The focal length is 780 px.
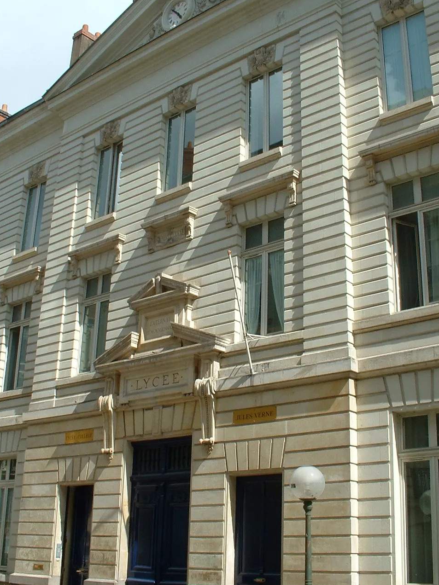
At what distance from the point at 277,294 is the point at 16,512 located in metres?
10.6

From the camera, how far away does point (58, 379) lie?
2200 cm

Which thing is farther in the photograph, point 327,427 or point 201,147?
point 201,147

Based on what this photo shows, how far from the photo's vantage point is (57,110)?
84.0 feet

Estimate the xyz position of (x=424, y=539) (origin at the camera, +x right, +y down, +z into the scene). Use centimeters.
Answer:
(372, 449, 1409)

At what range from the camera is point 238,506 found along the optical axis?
16.9 metres

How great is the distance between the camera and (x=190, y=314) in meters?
18.9

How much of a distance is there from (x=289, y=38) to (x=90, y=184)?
7.84m

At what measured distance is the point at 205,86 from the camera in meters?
21.0

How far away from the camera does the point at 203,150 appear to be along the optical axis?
20373mm

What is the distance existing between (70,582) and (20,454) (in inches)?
171

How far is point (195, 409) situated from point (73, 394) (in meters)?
4.88

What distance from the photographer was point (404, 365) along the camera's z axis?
14.8m

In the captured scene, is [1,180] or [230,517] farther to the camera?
[1,180]

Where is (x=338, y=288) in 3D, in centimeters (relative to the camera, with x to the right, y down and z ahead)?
(246, -9, 1601)

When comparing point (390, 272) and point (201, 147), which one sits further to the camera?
point (201, 147)

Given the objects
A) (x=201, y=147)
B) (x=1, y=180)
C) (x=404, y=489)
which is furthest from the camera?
(x=1, y=180)

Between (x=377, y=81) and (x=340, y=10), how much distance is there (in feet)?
7.89

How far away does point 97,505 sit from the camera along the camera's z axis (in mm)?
19473

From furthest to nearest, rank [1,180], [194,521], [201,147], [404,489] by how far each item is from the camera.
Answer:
[1,180]
[201,147]
[194,521]
[404,489]

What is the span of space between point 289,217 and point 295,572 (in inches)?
299

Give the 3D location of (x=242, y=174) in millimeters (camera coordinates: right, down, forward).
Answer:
(567, -2915, 19092)

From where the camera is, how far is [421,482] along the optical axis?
14399 mm
